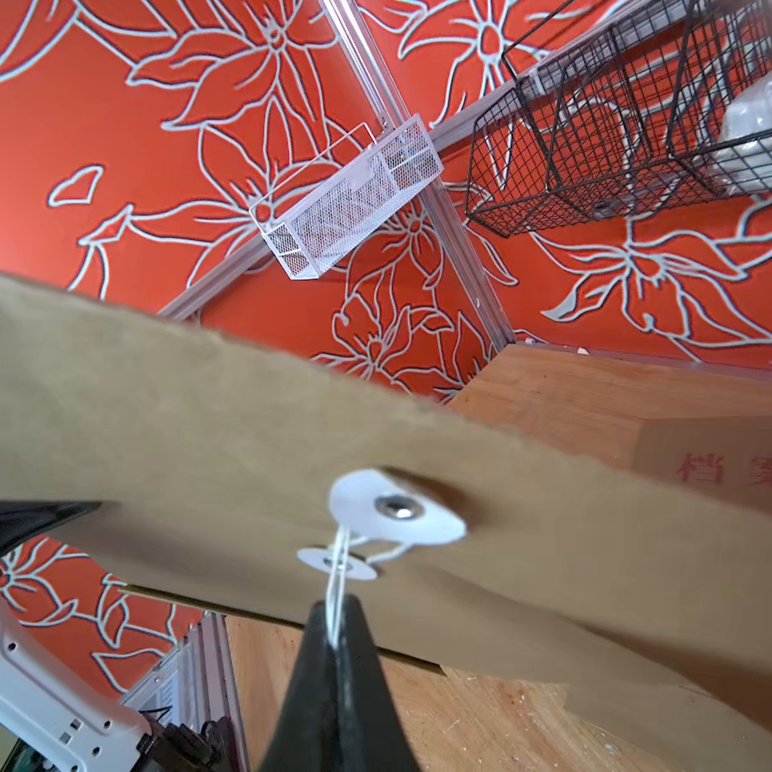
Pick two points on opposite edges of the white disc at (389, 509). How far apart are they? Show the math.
Actual size ≈ 2.4 cm
Edges: (332, 488), (461, 537)
Size in pixels = √((461 − 332)² + (537 − 488)²) = 138 px
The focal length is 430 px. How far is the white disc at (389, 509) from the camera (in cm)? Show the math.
Depth = focal length × actual size / size in pixels = 430 × 2.4 / 138 = 7.5 cm
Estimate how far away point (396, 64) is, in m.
0.68
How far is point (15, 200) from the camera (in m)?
0.58
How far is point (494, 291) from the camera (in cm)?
84.8
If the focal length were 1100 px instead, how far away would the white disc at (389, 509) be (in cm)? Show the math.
Depth = focal length × actual size / size in pixels = 1100 × 2.4 / 138 = 19.1 cm
